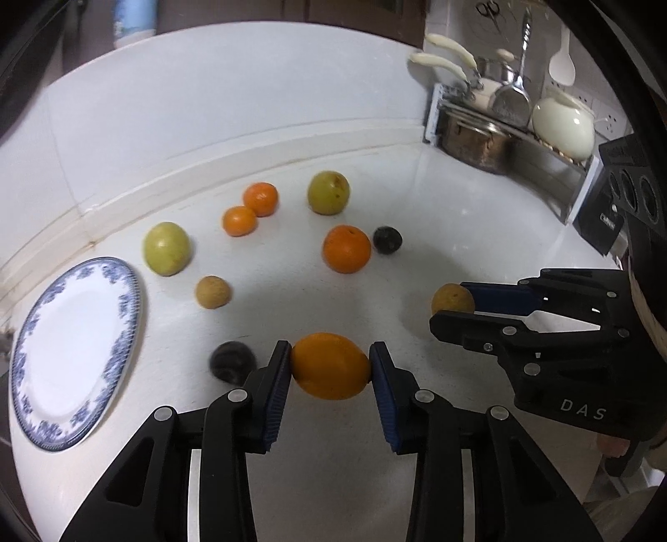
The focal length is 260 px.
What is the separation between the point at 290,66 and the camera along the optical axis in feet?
0.909

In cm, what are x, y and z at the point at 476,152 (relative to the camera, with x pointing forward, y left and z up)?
(44.2, -32.0, 28.5)

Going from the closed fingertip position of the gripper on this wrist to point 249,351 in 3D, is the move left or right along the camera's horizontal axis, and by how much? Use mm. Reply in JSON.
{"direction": "left", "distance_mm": 49}

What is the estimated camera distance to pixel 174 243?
0.194 meters

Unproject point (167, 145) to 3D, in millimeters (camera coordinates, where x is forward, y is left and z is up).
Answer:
(254, 217, 184)

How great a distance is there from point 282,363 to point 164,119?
0.336 metres

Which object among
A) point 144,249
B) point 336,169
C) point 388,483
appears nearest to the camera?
point 388,483

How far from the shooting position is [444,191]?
355mm

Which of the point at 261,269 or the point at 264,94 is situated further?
the point at 264,94

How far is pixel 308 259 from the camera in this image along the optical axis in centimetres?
23.0

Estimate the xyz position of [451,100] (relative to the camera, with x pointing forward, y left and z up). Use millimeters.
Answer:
(437, -284, 426)

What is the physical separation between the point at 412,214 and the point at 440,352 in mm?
184

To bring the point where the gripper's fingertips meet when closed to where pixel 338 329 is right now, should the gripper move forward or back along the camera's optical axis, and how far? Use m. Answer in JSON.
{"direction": "forward", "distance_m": 0.051}

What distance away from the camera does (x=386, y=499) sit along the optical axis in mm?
103

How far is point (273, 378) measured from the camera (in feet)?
0.290

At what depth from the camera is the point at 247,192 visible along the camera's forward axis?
256mm

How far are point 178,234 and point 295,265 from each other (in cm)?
11.2

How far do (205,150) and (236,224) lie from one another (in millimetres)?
166

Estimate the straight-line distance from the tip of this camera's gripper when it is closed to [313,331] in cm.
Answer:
5.0

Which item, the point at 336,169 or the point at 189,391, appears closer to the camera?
the point at 189,391

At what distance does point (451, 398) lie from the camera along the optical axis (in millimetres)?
146

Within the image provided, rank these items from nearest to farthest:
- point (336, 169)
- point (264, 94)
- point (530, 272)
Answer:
point (530, 272)
point (264, 94)
point (336, 169)

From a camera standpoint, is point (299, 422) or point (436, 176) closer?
point (299, 422)

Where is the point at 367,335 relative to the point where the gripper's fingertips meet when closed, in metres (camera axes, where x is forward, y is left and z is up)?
(0.049, -0.027, -0.003)

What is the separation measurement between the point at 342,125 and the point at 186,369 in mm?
449

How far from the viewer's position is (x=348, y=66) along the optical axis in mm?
324

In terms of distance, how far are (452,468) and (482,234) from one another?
310 millimetres
